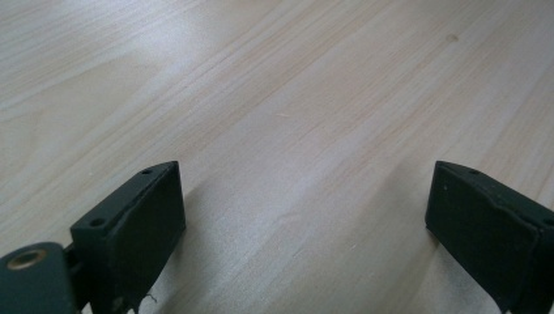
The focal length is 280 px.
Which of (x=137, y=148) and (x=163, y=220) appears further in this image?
(x=137, y=148)

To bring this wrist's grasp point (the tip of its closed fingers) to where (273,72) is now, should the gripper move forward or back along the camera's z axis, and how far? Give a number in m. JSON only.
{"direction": "forward", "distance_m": 0.023}

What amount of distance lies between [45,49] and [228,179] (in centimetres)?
12.5

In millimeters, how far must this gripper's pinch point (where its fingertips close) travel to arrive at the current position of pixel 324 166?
10

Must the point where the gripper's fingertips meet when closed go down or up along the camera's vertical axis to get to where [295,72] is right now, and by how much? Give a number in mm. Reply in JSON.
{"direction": "up", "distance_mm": 48}

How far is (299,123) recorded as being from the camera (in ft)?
0.398

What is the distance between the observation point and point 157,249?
7.3 centimetres

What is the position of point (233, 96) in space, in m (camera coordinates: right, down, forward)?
(-0.020, -0.028, 0.130)

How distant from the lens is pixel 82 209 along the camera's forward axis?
104 mm

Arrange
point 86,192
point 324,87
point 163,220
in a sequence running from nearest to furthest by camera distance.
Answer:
point 163,220 → point 86,192 → point 324,87

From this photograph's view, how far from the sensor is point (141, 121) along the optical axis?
124 mm

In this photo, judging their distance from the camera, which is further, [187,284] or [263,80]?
[263,80]

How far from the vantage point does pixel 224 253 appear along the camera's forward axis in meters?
0.097

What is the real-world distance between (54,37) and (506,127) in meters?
0.223

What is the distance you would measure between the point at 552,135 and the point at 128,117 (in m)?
0.179

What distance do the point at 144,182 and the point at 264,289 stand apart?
0.050 meters

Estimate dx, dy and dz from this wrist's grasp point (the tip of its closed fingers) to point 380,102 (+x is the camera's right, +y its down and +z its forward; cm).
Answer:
(3.6, -3.2, 1.2)

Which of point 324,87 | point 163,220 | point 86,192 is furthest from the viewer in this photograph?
point 324,87

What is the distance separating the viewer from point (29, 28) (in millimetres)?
153

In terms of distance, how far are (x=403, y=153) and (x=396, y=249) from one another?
38mm

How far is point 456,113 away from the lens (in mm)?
122

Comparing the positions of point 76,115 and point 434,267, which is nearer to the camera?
point 434,267

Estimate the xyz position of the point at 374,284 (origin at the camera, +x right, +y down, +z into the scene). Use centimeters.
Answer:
(3.2, 4.1, 9.2)

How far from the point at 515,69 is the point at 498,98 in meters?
0.022

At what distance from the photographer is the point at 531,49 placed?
14.0 cm

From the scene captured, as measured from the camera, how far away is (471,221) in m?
0.073

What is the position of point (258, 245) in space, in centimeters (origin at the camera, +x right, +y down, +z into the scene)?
(-0.7, 3.0, 9.8)
